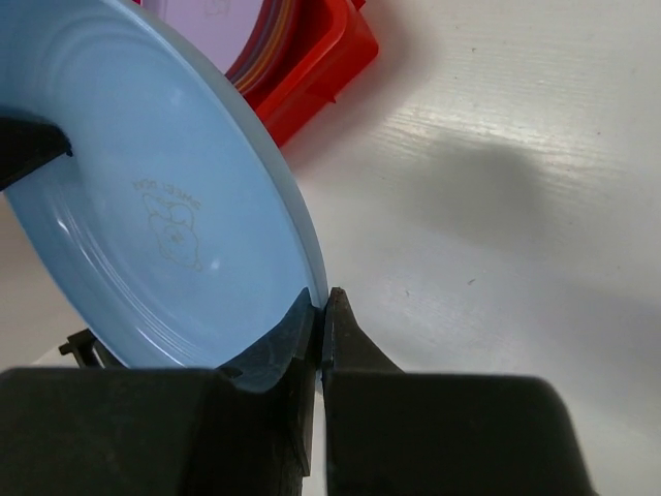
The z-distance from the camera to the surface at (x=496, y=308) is 315 mm.
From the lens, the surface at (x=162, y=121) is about 160 mm away.
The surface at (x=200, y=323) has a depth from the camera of 207 mm.
